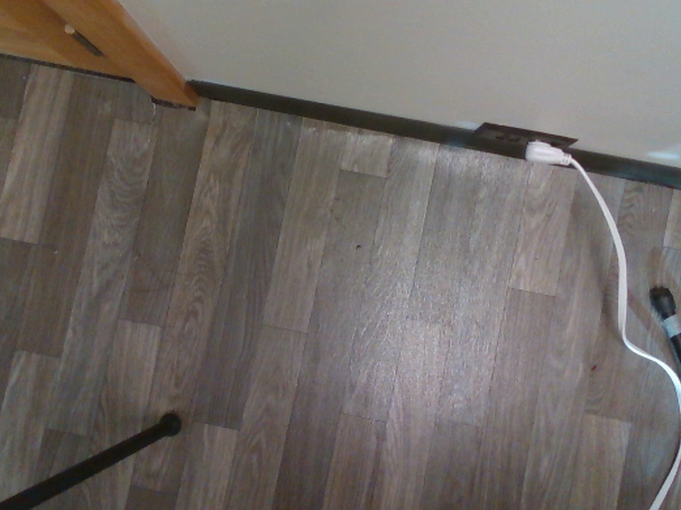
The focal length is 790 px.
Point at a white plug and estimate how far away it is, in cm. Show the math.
Pixel: (542, 151)
Opposite edges: (525, 150), (571, 156)
Size in the image = √((571 − 525)² + (156 − 150)²) = 46 px
Real size ≈ 7.3 cm
Depth = focal length × real size ÷ size in the image = 790 × 7.3 ÷ 46 = 125.4 cm
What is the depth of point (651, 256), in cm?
130.5
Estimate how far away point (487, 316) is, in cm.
129.4
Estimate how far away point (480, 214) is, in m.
1.302
